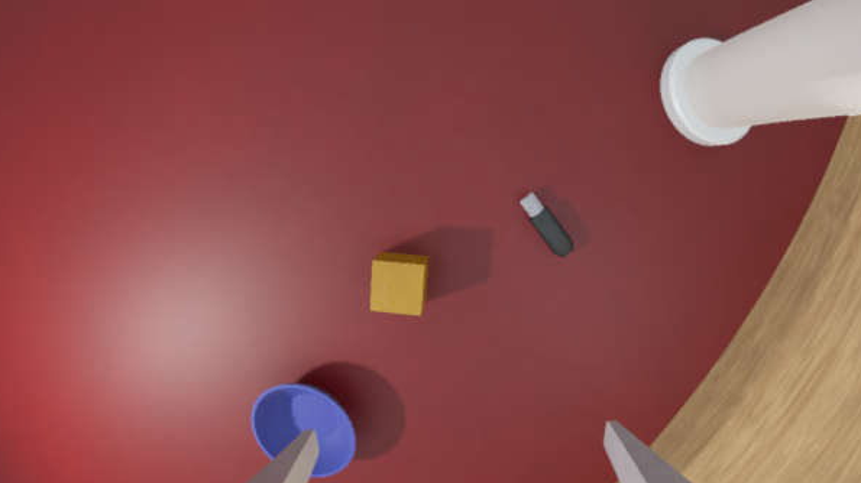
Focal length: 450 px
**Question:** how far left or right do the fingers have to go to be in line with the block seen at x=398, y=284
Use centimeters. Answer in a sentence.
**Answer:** The left/right gap between the gripper fingers and the block seen at x=398, y=284 measures 4.1cm to the left.

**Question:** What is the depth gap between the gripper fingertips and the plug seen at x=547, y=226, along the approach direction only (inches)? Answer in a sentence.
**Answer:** For the fingertips to be even with the plug seen at x=547, y=226, the arm must advance 9.0in.

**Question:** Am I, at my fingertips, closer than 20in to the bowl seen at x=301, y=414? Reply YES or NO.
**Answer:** YES

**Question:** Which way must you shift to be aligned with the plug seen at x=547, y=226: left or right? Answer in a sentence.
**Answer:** To center on the plug seen at x=547, y=226, the arm must translate right.

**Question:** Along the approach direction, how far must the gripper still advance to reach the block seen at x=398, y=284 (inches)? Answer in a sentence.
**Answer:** Only counting the approach direction, the block seen at x=398, y=284 is forward of the fingertip plane by 8.1in.

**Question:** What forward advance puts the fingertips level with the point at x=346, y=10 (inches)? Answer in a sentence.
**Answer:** Ignoring sideways offset, the point at x=346, y=10 is ahead of the fingertips along the approach axis by 9.9in.

